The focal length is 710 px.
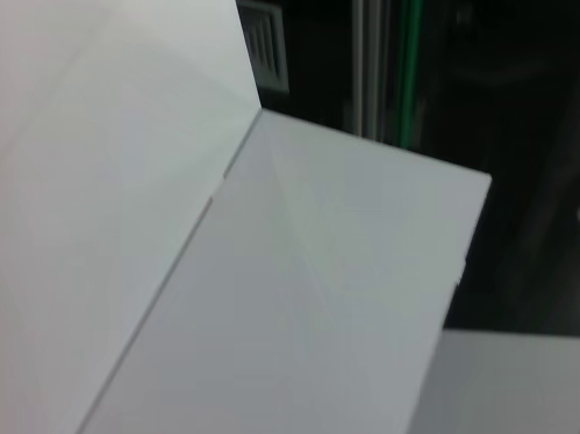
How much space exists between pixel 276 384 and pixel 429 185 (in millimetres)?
402

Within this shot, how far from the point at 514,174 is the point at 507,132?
321 mm

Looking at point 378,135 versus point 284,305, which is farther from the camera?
point 378,135

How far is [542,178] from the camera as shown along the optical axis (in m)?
3.525

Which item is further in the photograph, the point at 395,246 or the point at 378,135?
the point at 378,135

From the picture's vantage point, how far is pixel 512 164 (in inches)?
138.45

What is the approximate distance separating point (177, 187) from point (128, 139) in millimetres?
151

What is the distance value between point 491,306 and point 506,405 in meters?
3.421

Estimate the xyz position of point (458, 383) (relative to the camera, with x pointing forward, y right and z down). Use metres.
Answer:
(1.586, 0.374, 0.372)

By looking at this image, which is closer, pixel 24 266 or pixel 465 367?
pixel 24 266

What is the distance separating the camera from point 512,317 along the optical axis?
483.5 cm

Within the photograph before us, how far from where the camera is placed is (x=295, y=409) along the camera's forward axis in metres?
0.916

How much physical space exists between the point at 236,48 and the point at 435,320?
0.491 meters

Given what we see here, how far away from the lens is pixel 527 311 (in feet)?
15.812

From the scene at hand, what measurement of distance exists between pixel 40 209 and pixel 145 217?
0.680ft

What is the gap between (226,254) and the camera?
1037 millimetres

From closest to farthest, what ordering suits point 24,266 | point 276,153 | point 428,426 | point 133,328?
1. point 24,266
2. point 133,328
3. point 276,153
4. point 428,426

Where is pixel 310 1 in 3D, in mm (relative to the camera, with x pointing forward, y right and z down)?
(2891, 82, -865)

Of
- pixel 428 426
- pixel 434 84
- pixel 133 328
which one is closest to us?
pixel 133 328

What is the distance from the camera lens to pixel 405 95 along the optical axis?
127.62 inches

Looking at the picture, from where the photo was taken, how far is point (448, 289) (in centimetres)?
101.8

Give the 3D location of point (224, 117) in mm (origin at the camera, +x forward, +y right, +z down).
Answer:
(1073, -99, -150)

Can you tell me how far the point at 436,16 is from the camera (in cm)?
288.2
